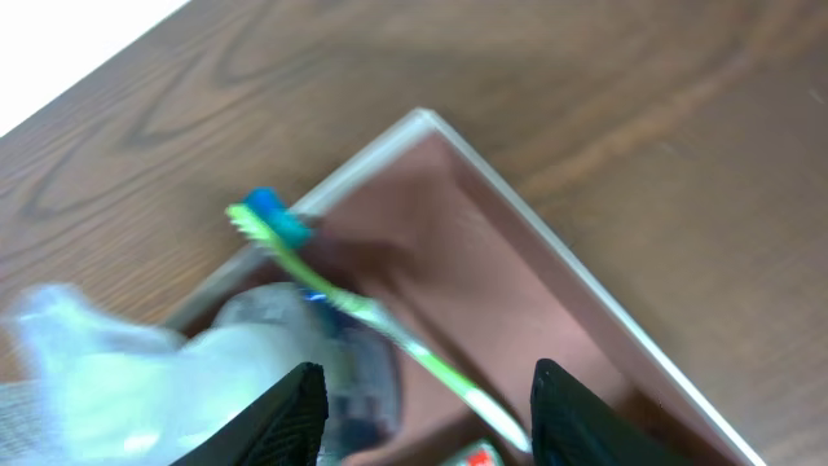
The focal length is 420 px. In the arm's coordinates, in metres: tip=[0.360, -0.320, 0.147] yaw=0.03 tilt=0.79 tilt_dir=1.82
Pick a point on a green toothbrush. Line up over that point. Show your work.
Green toothbrush: pixel (263, 233)
Spot straight below the gripper: (472, 376)
Offset right in the image ~ -0.079 m
Offset up in the image ~ 0.058 m
Image right, in the arm's axes = (cos(yaw), sin(yaw)) = (cos(0.03), sin(0.03)) = (1.000, 0.030)
Image up, in the arm's axes = (-sin(yaw), cos(yaw)) = (-0.030, 1.000)
Move = offset right * image right + offset up * image up = -0.079 * (1.000, 0.030) + 0.058 * (-0.030, 1.000) = (-0.081, 0.056) m
Goal = tip + move = (0.360, -0.320) + (-0.081, 0.056) = (0.279, -0.264) m
Length of the move = sqrt((-0.081)**2 + 0.056**2) = 0.098 m
Lined up to begin with (within 0.02 m)? 0.098 >= 0.02, so no
